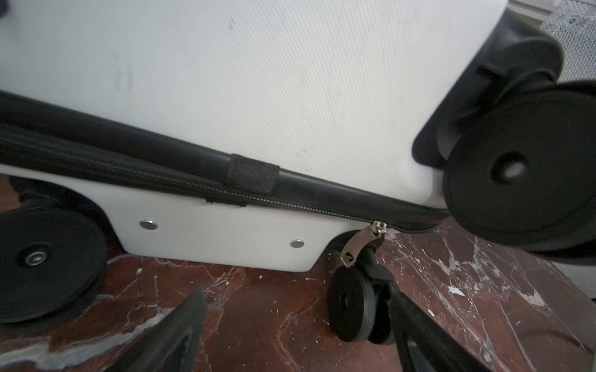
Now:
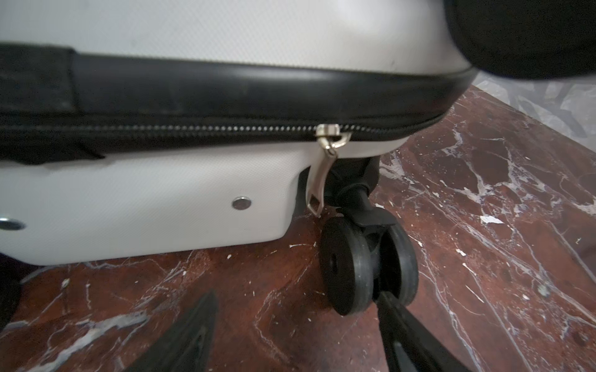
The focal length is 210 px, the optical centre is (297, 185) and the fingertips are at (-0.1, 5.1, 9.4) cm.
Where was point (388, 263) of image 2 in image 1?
[382, 309]
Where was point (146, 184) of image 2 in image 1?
[252, 222]
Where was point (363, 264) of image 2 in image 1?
[370, 306]
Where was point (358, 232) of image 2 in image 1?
[368, 281]
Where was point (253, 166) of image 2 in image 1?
[319, 225]
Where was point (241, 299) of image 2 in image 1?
[268, 314]
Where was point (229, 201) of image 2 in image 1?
[290, 241]
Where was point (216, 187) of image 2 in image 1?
[290, 232]
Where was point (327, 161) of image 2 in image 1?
[370, 237]
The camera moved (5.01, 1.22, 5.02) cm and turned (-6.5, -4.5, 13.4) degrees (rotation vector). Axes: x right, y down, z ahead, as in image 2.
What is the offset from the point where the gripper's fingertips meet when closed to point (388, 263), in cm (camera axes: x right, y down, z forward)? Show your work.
Same point in image 1: (382, 309)
Lens distortion: small
Without the rotation = (382, 309) rotated by (6.5, 4.5, -13.4) degrees = (420, 259)
Parallax in x = 420 - 388 = 32 px
Pixels from centre = 420 - 297 = 123 px
Depth = (focal length * move right - pixels from centre * move ahead) / parallax = (210 * 5.01 - 123 * 5.02) / 32 = (1052.1 - 617.46) / 32 = 434.64 / 32 = 13.6 cm
Right of the camera ≈ 5.9 cm
Down from the camera ≈ 4.7 cm
From the fingertips = (right, down, depth) - fingertips = (5.9, 4.7, 13.6) - (-0.1, 5.1, 9.4) = (6.0, -0.4, 4.2) cm
Between the fingers? no
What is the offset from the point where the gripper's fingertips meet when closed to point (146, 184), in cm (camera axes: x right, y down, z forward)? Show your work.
Same point in image 1: (252, 222)
Lens distortion: small
Without the rotation = (252, 222) rotated by (6.5, 4.5, -13.4) degrees = (276, 205)
Parallax in x = 276 - 146 = 130 px
Pixels from centre = 276 - 297 = -21 px
Depth = (focal length * move right - pixels from centre * move ahead) / parallax = (210 * 5.01 - (-21) * 5.02) / 130 = (1052.1 - (-105.42)) / 130 = 1157.52 / 130 = 8.9 cm
Right of the camera = (x - centre x) * depth / focal length = (146 - 297) * 8.9 / 210 = -6.4 cm
Down from the camera = (y - centre y) * depth / focal length = (184 - 185) * 8.9 / 210 = 0.0 cm
From the fingertips = (right, down, depth) - fingertips = (-6.4, 0.0, 8.9) - (-0.1, 5.1, 9.4) = (-6.3, -5.1, -0.5) cm
Between the fingers? no
